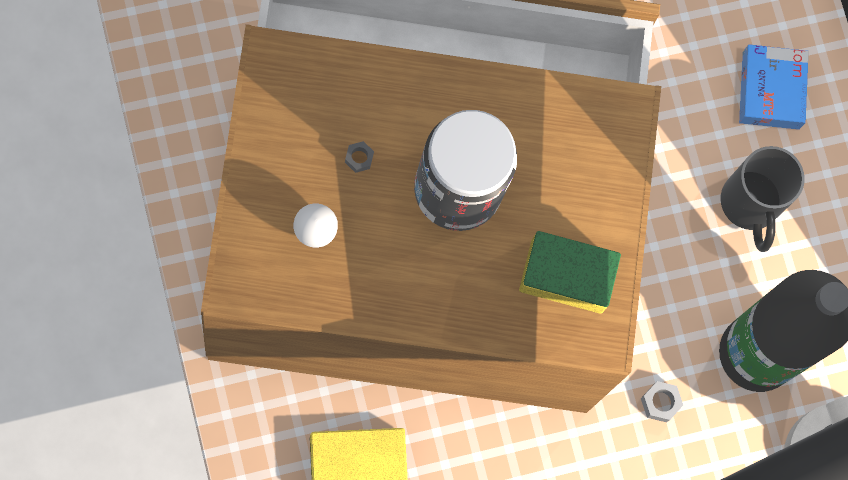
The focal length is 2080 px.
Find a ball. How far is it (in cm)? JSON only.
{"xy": [315, 225], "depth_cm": 199.7}
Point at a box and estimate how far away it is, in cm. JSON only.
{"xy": [774, 87], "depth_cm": 235.1}
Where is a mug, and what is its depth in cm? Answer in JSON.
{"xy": [762, 192], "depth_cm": 234.8}
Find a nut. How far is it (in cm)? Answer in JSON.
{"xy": [362, 148], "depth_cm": 205.0}
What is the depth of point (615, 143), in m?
2.084
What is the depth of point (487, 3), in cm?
213.8
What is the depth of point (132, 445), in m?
3.076
